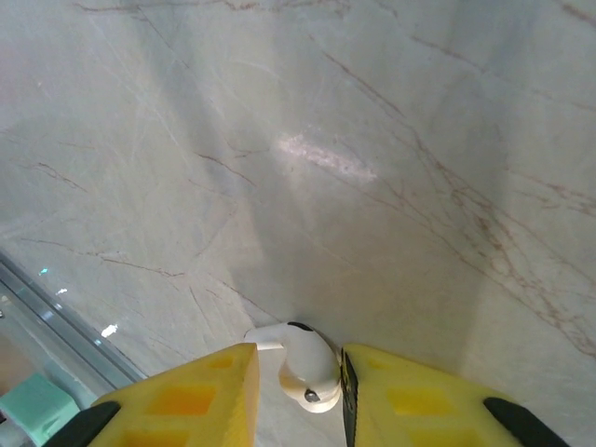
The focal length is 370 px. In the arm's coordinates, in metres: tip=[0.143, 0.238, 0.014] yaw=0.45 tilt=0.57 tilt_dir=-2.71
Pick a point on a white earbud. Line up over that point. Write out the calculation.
White earbud: at (305, 361)
Spot straight below the gripper: (299, 362)
Offset right in the picture ≈ 0.002 m
Offset up in the picture ≈ 0.002 m
Picture right, in the arm's axes = (cos(yaw), sin(yaw)) = (cos(0.45), sin(0.45)) = (0.900, 0.435)
Picture up, in the arm's axes = (-sin(yaw), cos(yaw)) = (-0.435, 0.900)
Move = offset right × picture right + offset up × picture up = 0.002 × (0.900, 0.435) + 0.002 × (-0.435, 0.900) = (0.001, 0.003) m
Target = tip + move = (0.143, 0.238) + (0.001, 0.003) = (0.144, 0.241) m
Length of the move = √(0.001² + 0.003²) = 0.003 m
Lined up to begin with (within 0.02 m)? 0.003 < 0.02, so yes
